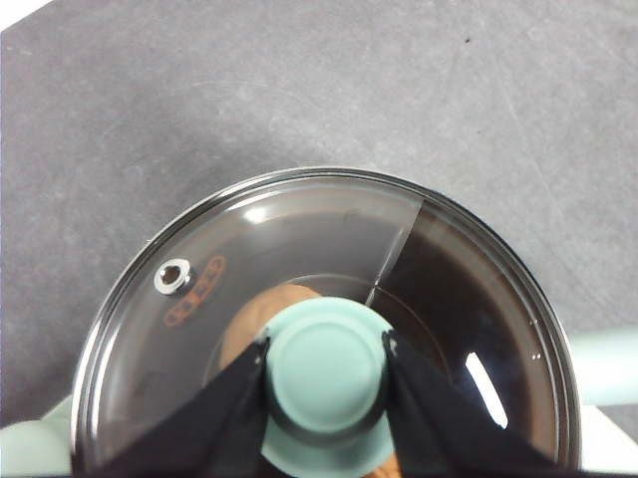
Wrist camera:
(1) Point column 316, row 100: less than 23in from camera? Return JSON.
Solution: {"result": true}
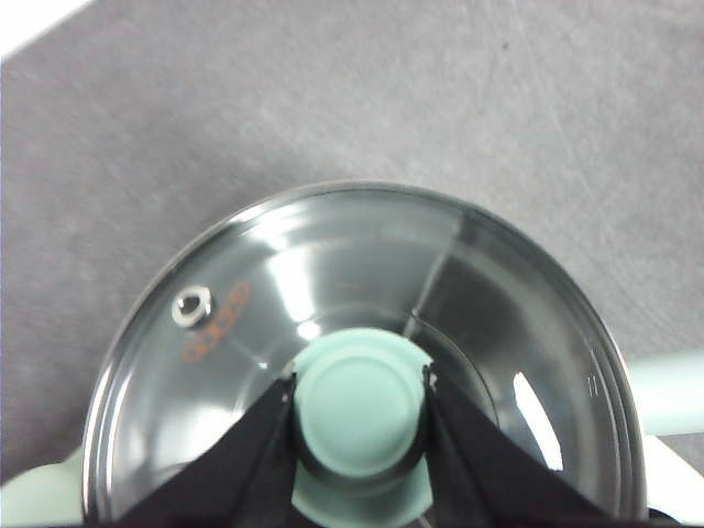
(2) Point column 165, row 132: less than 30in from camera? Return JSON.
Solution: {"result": true}
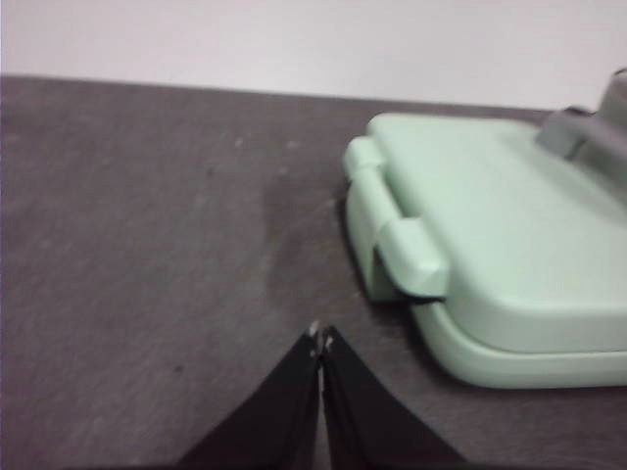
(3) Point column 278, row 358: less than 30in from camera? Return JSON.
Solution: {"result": true}
